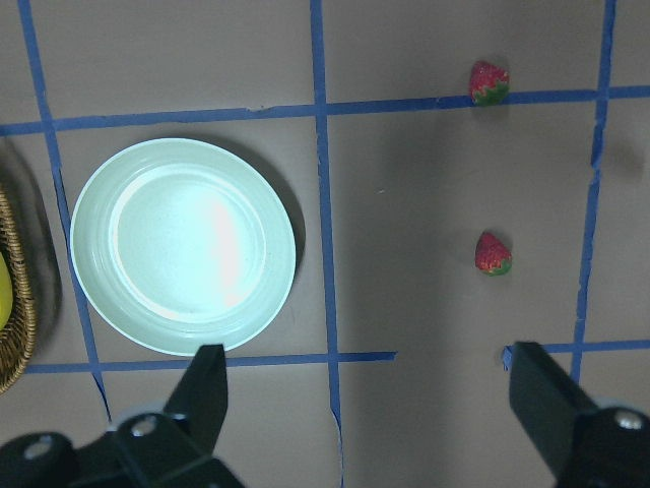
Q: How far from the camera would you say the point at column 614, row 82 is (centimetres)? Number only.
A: 39.8
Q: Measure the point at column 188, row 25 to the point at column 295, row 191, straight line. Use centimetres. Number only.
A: 16.1
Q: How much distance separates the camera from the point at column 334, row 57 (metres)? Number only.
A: 0.394
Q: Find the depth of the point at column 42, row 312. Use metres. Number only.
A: 0.461
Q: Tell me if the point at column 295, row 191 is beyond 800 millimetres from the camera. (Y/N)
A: N
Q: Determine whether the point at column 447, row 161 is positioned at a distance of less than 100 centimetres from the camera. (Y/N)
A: Y
